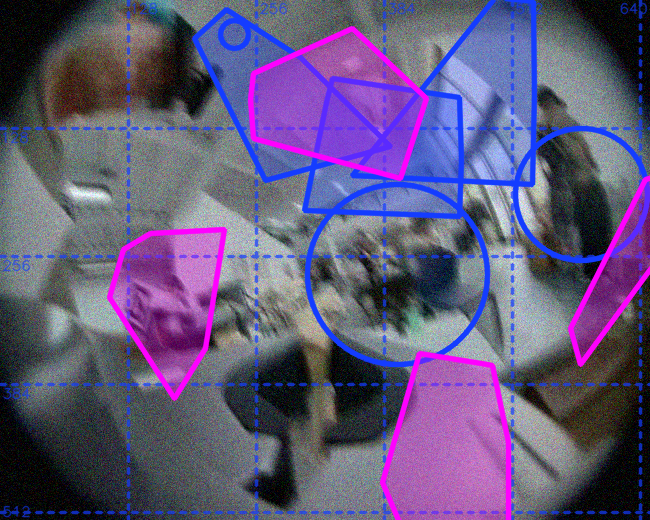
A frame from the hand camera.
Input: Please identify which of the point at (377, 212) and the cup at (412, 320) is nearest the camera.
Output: The cup at (412, 320)
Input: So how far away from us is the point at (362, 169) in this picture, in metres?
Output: Approx. 5.8 m
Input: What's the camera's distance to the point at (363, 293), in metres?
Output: Approx. 1.1 m
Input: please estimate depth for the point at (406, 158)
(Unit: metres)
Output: Approx. 5.1 m
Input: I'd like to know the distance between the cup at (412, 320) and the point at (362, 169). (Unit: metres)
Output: Approx. 6.6 m
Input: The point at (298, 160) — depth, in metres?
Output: Approx. 5.7 m
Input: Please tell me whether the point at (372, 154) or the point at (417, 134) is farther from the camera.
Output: The point at (372, 154)
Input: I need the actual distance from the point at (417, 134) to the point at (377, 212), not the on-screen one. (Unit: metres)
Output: Approx. 3.3 m
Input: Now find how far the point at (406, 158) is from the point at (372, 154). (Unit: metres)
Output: Approx. 1.4 m
